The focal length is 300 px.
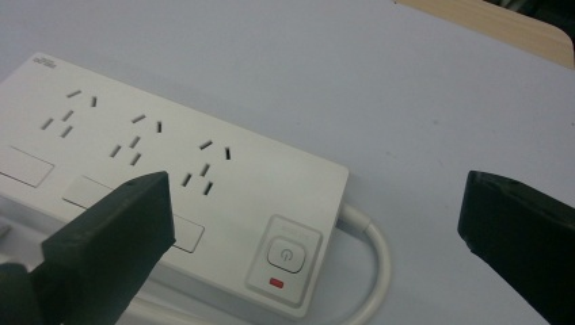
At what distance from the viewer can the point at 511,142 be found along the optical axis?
0.720 feet

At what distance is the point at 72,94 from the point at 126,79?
0.142ft

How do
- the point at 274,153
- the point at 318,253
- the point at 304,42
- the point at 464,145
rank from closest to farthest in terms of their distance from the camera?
the point at 318,253, the point at 274,153, the point at 464,145, the point at 304,42

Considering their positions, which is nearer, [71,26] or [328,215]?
[328,215]

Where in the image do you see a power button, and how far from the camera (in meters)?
[285, 256], 0.144 meters

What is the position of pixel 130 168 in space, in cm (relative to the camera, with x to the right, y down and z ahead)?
(-8.4, 0.4, 15.9)

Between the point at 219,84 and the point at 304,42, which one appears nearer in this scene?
the point at 219,84

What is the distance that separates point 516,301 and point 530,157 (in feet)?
0.349

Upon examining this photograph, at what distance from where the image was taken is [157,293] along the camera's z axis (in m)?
0.155

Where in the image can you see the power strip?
(174,175)

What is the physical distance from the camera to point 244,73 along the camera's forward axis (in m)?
0.225

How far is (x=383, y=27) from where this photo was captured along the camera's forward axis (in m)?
0.263

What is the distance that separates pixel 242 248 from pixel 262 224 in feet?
0.051

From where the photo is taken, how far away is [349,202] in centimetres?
18.7

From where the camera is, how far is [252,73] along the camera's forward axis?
22.6cm

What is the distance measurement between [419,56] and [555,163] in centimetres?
12.9

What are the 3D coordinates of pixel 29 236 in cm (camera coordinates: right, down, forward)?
(-14.1, 4.1, 16.1)

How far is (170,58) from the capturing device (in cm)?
22.5

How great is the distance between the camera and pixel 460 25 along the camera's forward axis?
0.298m
